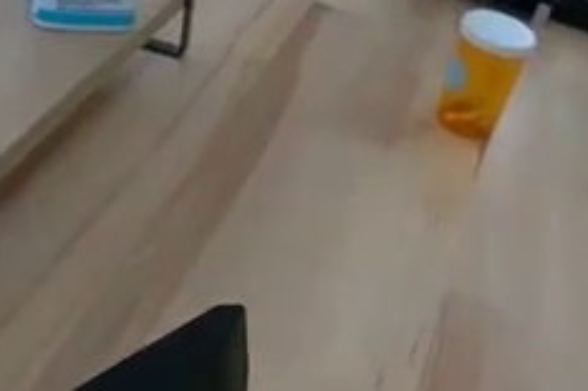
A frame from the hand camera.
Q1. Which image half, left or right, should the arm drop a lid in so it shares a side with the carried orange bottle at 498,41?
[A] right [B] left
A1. [A]

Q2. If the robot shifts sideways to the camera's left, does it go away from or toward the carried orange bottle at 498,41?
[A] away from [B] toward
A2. [A]

